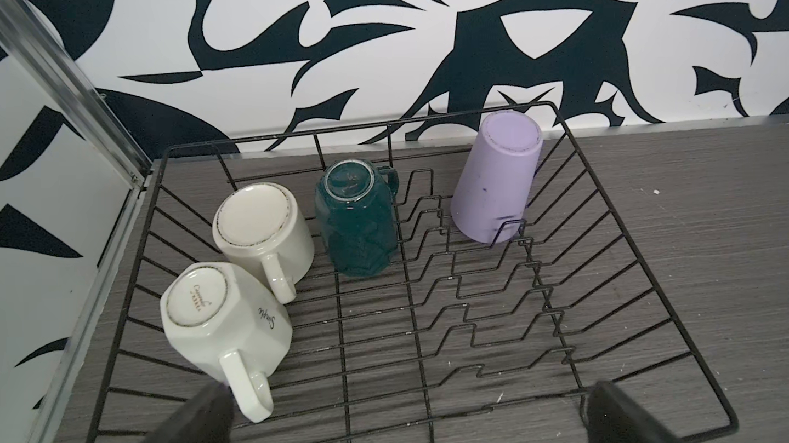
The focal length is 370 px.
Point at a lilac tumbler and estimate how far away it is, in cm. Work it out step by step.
Position in the image: (494, 178)
Edge pixels: (476, 241), (519, 112)
Size in pixels = sqrt((519 - 476)^2 + (241 - 112)^2) = 136 px
Actual size ≈ 15.1 cm
Depth = focal length * actual size / size in pixels = 370 * 15.1 / 136 = 41.1 cm
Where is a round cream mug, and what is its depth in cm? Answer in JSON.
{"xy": [261, 233], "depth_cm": 33.9}
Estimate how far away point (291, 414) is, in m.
0.35
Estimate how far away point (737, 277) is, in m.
0.44
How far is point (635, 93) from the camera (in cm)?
57.6
